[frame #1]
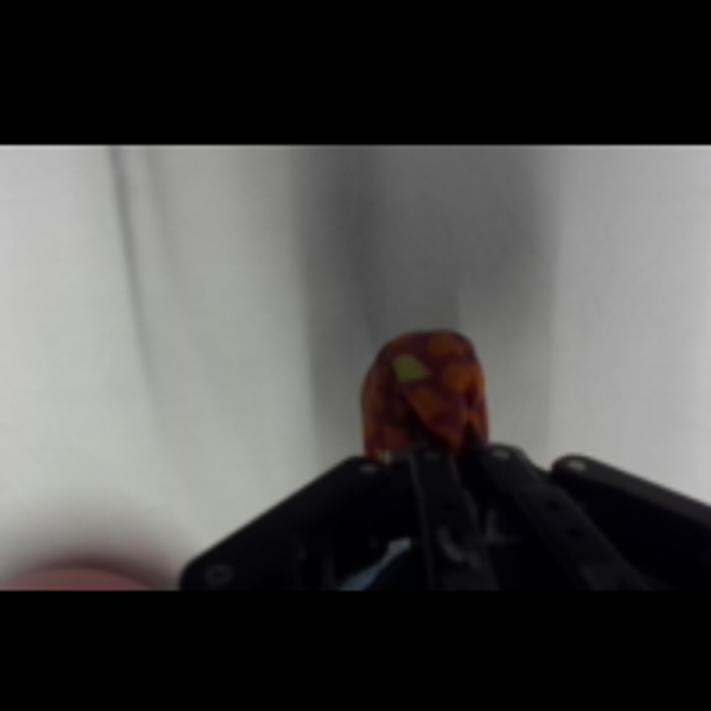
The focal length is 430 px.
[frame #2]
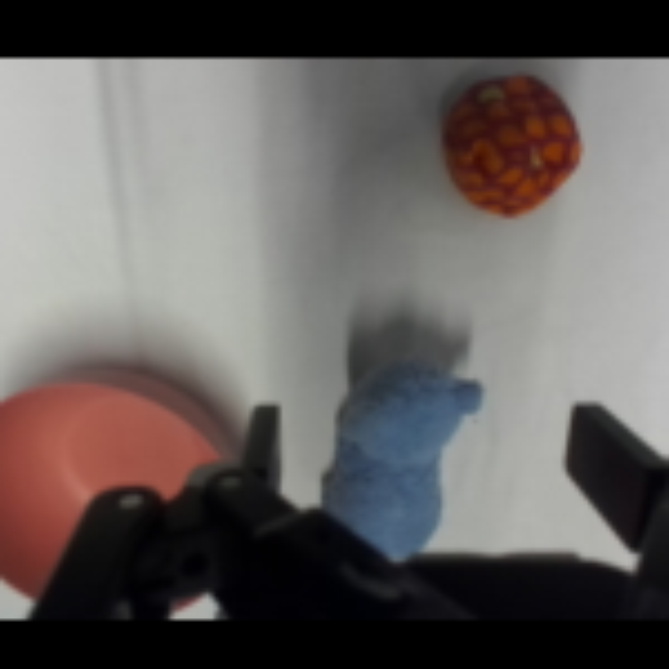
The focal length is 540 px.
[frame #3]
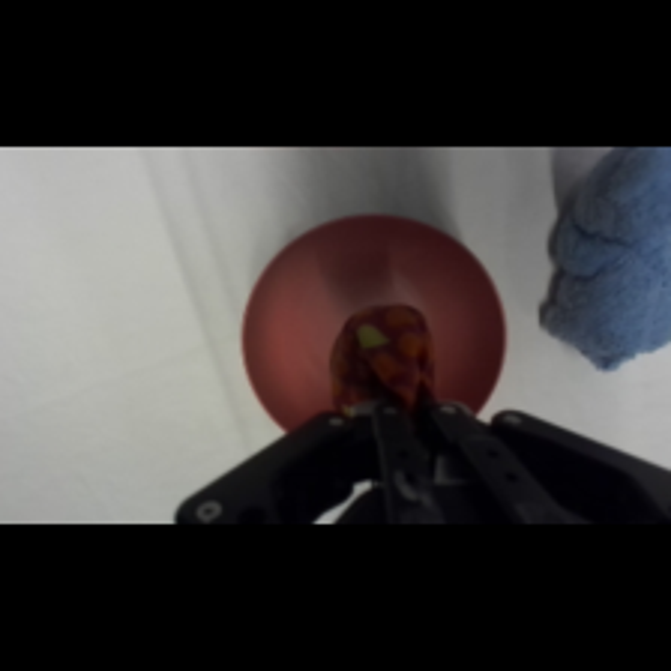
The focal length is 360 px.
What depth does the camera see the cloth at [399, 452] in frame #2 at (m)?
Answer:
0.292 m.
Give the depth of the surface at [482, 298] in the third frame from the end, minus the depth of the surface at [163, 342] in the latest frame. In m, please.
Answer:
-0.072 m.
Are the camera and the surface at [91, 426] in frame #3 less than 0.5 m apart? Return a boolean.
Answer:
True
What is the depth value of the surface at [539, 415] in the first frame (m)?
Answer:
0.248 m.
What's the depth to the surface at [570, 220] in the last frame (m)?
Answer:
0.245 m.
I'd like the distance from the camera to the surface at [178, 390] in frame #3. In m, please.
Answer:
0.323 m.
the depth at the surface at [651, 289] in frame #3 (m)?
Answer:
0.223 m.
